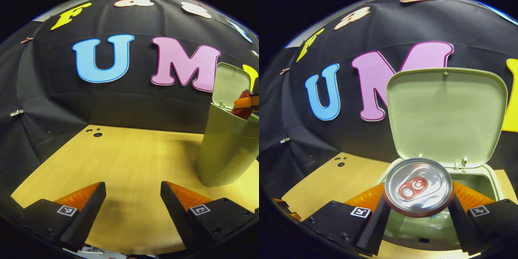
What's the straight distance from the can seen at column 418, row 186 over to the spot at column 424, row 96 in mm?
135
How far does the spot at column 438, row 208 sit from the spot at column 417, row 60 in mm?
365
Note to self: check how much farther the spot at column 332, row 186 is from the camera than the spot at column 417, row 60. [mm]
240
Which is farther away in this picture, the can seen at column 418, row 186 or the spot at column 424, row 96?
spot at column 424, row 96
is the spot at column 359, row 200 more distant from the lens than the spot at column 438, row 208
Yes.
